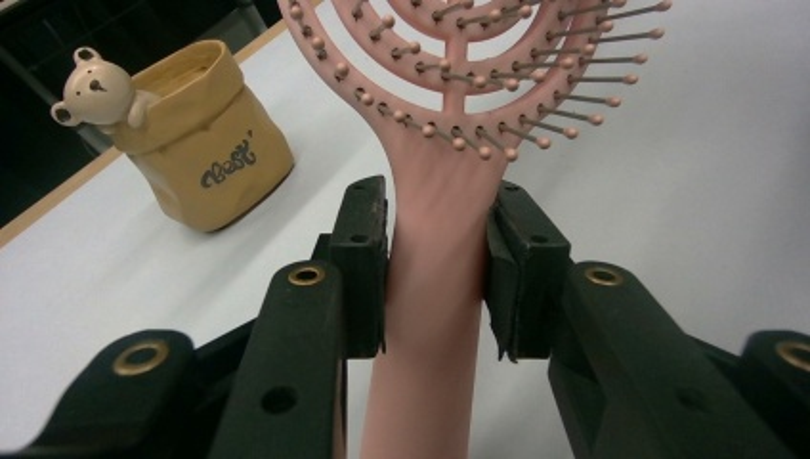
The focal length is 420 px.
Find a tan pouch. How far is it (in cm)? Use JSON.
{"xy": [209, 153], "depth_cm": 21.5}
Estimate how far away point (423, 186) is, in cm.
9.7
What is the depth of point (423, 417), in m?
0.090
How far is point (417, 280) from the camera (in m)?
0.095
